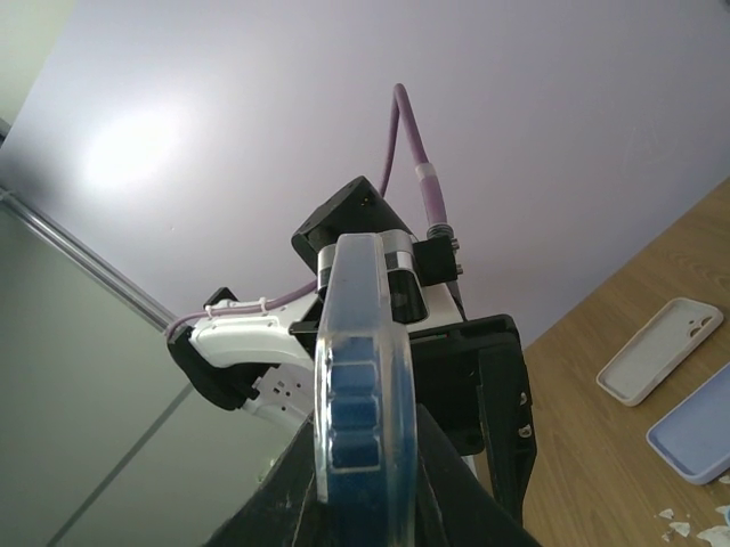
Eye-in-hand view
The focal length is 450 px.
1. Can you measure the spot at pixel [143, 381] to the spot at pixel [363, 90]?
a. 38.2 centimeters
b. 19.3 centimeters
c. 9.7 centimeters
d. 75.7 centimeters
d.
2. Can you measure the spot at pixel [361, 164] to the spot at pixel [29, 34]?
a. 59.8 centimeters
b. 31.3 centimeters
a.
3. Can you measure the spot at pixel [400, 443] to the spot at pixel [405, 60]?
a. 72.9 centimeters
b. 46.0 centimeters
a.
4. is the spot at pixel [363, 90] behind the spot at pixel [689, 348] depth-wise
a. No
b. Yes
b.
5. Estimate the distance between the camera and the spot at pixel [29, 34].
a. 74.3 centimeters
b. 250.5 centimeters
c. 167.1 centimeters
d. 111.5 centimeters
a.
6. Determine whether the spot at pixel [143, 381] is located at a distance greater than 200 centimeters from the camera.
a. No
b. Yes
a.
7. What depth would a depth sensor at the camera report for the spot at pixel [405, 60]?
a. 336.0 centimeters
b. 152.9 centimeters
c. 69.6 centimeters
c.
8. Find the depth of the spot at pixel [361, 164].
a. 165.0 centimeters
b. 75.6 centimeters
b.
